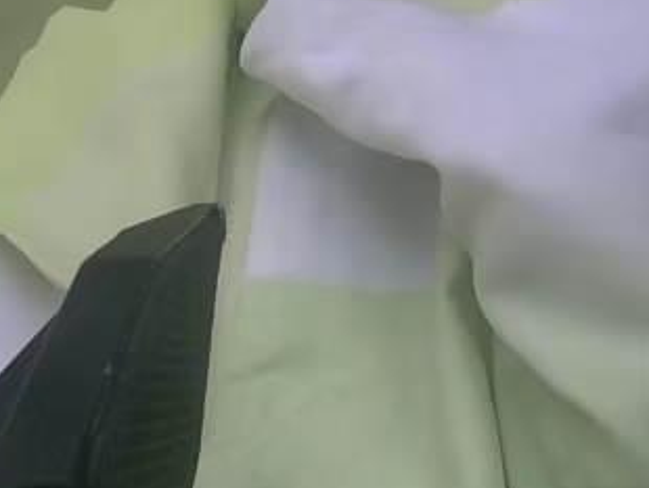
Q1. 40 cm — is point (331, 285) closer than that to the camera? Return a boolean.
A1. true

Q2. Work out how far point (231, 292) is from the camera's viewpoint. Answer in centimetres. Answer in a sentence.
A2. In camera coordinates, point (231, 292) has a depth of 22.3 cm.

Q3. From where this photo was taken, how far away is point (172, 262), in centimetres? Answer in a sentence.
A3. The distance from the camera to point (172, 262) is 8.2 cm.

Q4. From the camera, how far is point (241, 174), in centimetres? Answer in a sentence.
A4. Point (241, 174) sits 23.2 cm from the camera.

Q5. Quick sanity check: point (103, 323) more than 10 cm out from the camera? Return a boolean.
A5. false

